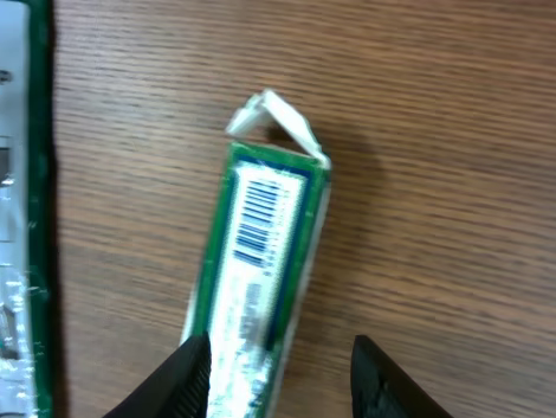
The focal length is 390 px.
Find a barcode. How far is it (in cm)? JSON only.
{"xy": [264, 190], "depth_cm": 11.1}
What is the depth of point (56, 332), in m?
0.155
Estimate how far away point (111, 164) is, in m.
0.143
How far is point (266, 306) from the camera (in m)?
0.114
